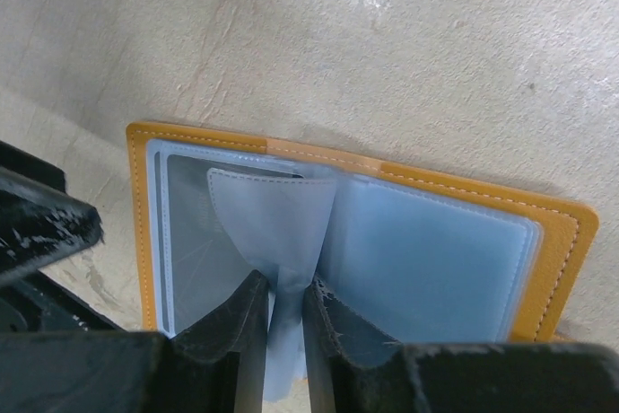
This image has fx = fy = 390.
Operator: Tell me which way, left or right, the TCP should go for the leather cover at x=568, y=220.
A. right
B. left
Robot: A.
